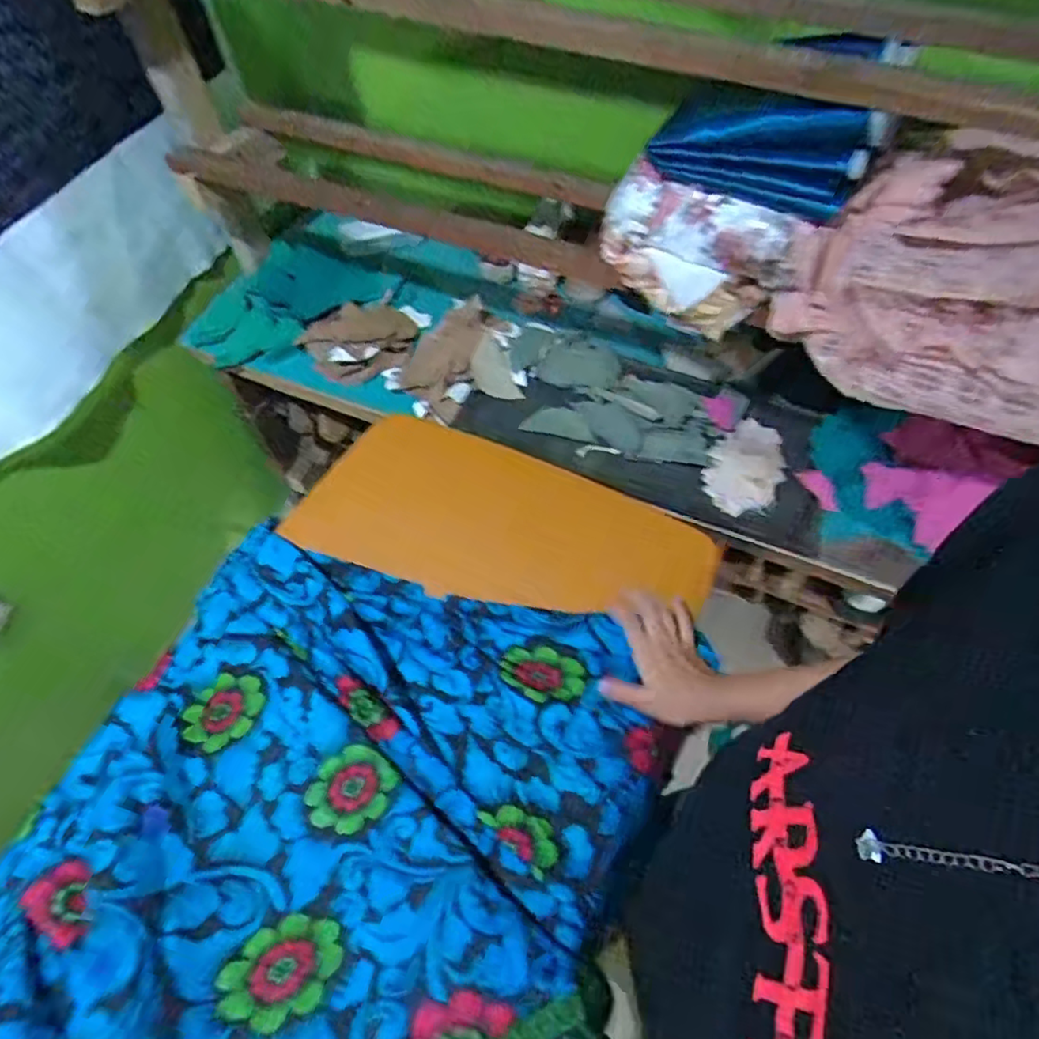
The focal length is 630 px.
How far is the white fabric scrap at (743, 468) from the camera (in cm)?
86.9
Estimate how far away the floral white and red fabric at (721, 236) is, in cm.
67.3
